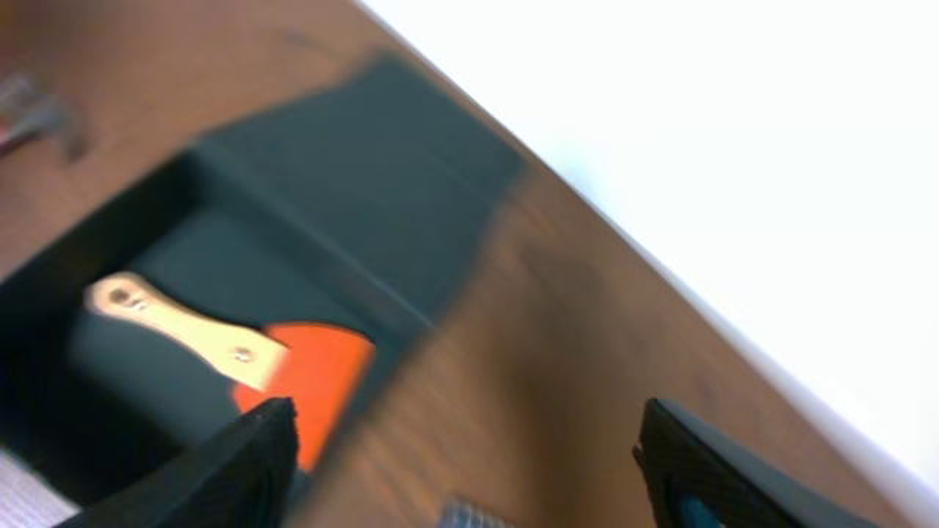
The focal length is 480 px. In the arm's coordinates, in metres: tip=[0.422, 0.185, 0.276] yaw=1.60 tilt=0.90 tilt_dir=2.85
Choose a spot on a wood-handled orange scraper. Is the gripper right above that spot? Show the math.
Wood-handled orange scraper: pixel (301, 361)
Spot straight below the gripper: (320, 457)
Offset right in the image ≈ -0.022 m
Offset up in the image ≈ 0.066 m
Image right, in the arm's axes = (cos(yaw), sin(yaw)) = (cos(1.60), sin(1.60)) = (-0.029, 1.000)
Image up, in the arm's axes = (-sin(yaw), cos(yaw)) = (-1.000, -0.029)
Move = offset right × image right + offset up × image up = -0.022 × (-0.029, 1.000) + 0.066 × (-1.000, -0.029) = (-0.065, -0.024) m
New position = tip + move = (0.422, 0.185) + (-0.065, -0.024) = (0.357, 0.161) m
Length of the move = √((-0.065)² + (-0.024)²) = 0.069 m
Lined up (within 0.02 m)? 0.069 ≥ 0.02, so no
